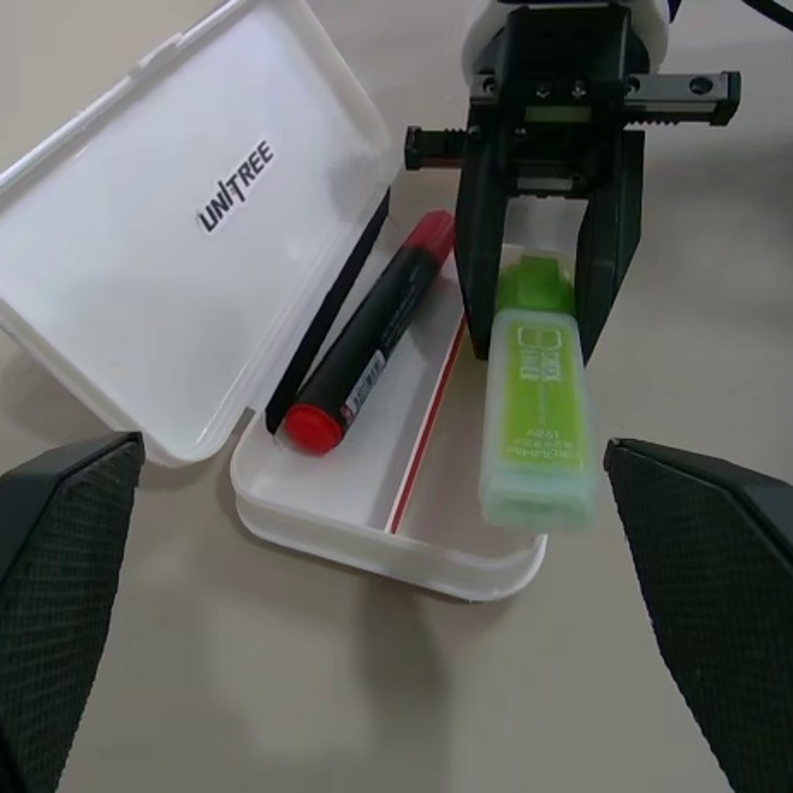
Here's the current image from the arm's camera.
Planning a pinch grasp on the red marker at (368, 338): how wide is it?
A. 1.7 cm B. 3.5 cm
A. 1.7 cm
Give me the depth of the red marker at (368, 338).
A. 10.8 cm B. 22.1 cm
B. 22.1 cm
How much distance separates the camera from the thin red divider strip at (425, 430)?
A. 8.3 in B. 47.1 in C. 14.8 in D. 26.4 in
A. 8.3 in
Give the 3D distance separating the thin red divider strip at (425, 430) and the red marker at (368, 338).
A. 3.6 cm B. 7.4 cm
A. 3.6 cm
